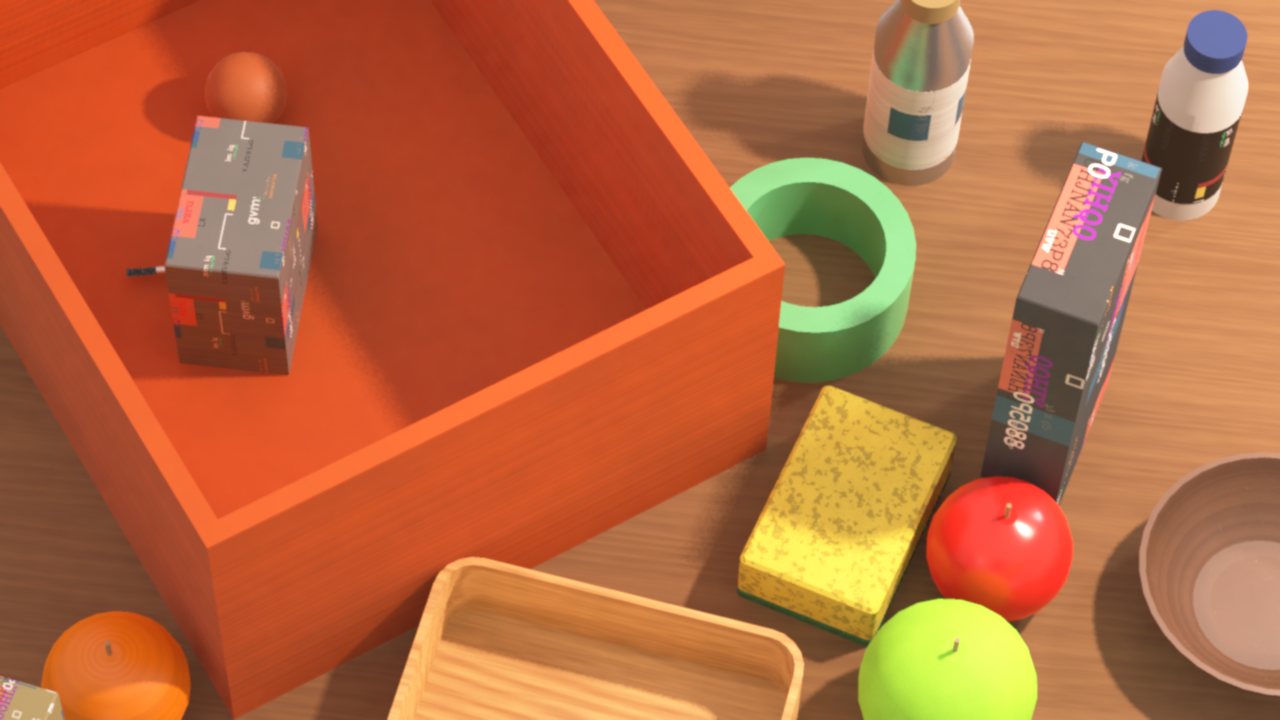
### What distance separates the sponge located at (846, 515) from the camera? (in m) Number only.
1.81

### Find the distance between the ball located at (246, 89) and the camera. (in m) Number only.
1.93

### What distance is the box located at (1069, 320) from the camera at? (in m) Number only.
1.69

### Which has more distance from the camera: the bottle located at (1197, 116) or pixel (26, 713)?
bottle located at (1197, 116)

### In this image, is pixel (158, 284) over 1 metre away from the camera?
Yes.

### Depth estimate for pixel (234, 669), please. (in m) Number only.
1.74

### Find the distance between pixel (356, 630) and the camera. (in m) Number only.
1.78

